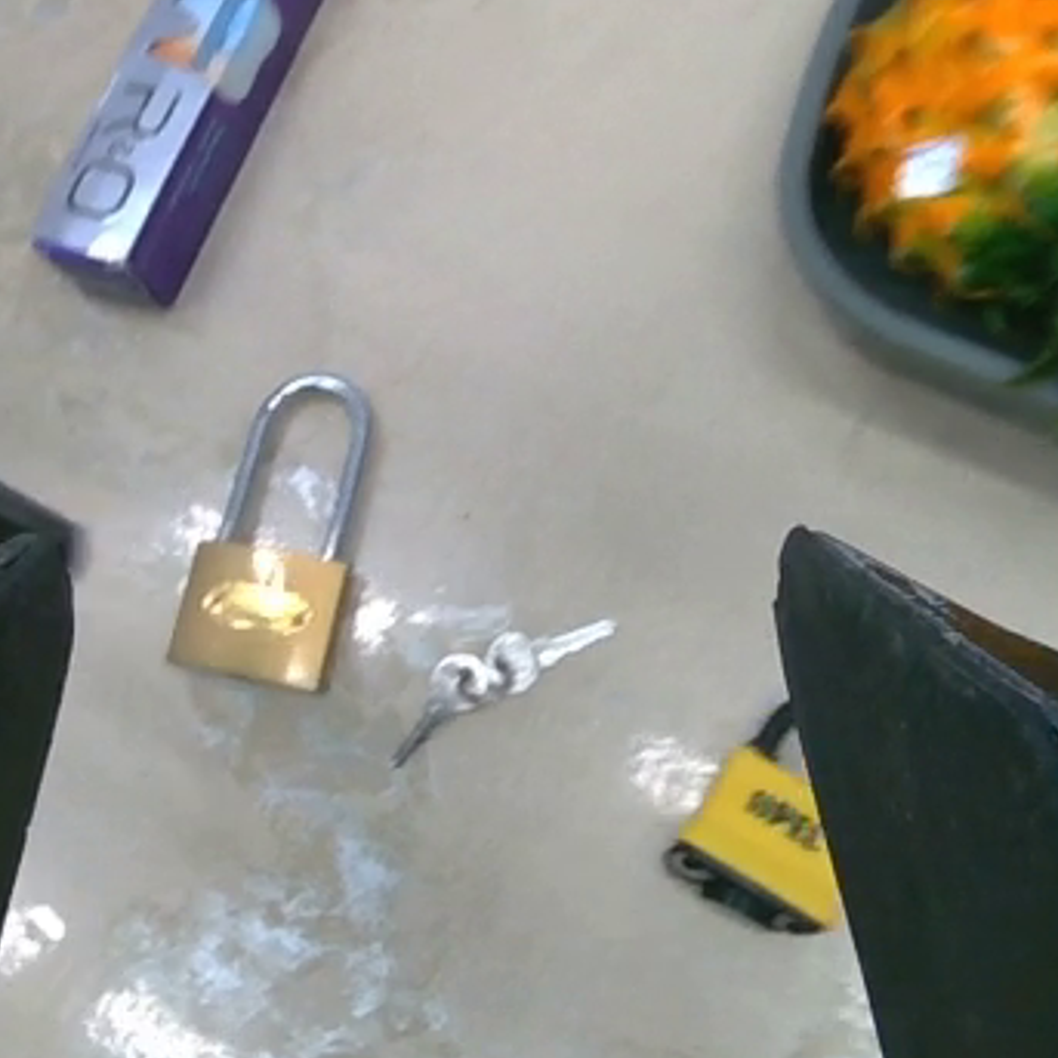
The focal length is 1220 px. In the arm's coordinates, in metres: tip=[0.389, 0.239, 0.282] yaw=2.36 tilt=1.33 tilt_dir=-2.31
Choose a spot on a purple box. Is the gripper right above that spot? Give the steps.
Purple box: pixel (165, 146)
Spot straight below the gripper: (599, 828)
Offset right in the image ≈ -0.147 m
Offset up in the image ≈ 0.247 m
Image right, in the arm's axes = (cos(yaw), sin(yaw)) = (cos(2.36), sin(2.36)) = (-0.710, 0.704)
Image up, in the arm's axes = (-sin(yaw), cos(yaw)) = (-0.704, -0.710)
Move = offset right × image right + offset up × image up = -0.147 × (-0.710, 0.704) + 0.247 × (-0.704, -0.710) = (-0.070, -0.279) m
Target = tip + move = (0.389, 0.239) + (-0.070, -0.279) = (0.319, -0.040) m
Distance to move = √((-0.070)² + (-0.279)²) = 0.288 m
Lined up (within 0.02 m)? 0.288 ≥ 0.02, so no
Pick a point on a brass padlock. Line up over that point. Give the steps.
Brass padlock: pixel (260, 609)
Spot straight below the gripper: (599, 828)
Offset right in the image ≈ -0.110 m
Offset up in the image ≈ 0.073 m
Image right, in the arm's axes = (cos(yaw), sin(yaw)) = (cos(2.36), sin(2.36)) = (-0.710, 0.704)
Image up, in the arm's axes = (-sin(yaw), cos(yaw)) = (-0.704, -0.710)
Move = offset right × image right + offset up × image up = -0.110 × (-0.710, 0.704) + 0.073 × (-0.704, -0.710) = (0.027, -0.129) m
Target = tip + move = (0.389, 0.239) + (0.027, -0.129) = (0.416, 0.110) m
Distance to move = √(0.027² + (-0.129)²) = 0.132 m
Lined up before moving (within 0.02 m)? 0.132 ≥ 0.02, so no
